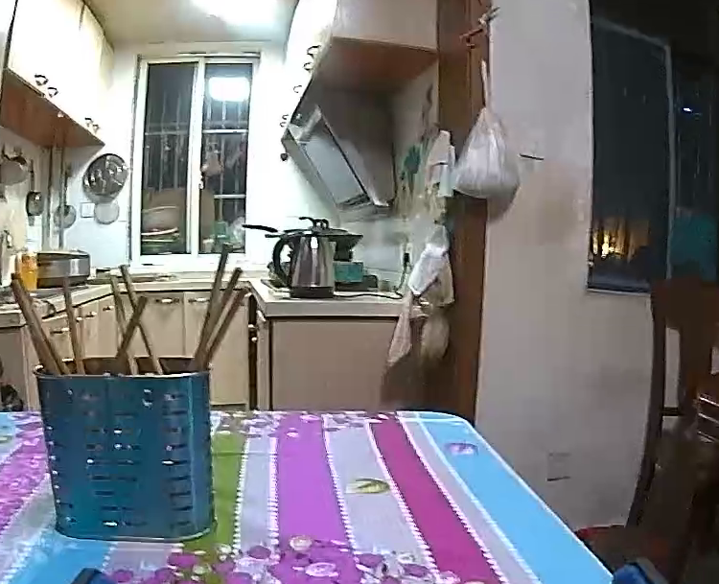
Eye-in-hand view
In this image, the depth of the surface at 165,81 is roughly 3568 mm.
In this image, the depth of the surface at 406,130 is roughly 2333 mm.
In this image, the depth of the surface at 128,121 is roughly 3486 mm.
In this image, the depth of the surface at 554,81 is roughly 1665 mm.
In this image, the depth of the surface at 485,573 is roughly 402 mm.
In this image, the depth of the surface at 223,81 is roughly 3670 mm.
